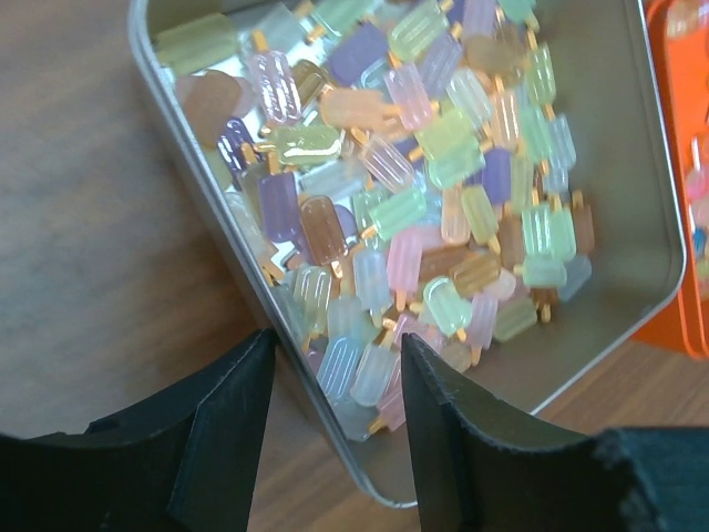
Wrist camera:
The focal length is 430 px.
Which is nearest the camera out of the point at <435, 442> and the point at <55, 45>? the point at <435, 442>
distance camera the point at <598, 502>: 3.6 cm
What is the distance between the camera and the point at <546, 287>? 21.6 cm
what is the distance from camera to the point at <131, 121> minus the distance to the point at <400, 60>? -2.7 cm
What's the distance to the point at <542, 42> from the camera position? 20.5 cm
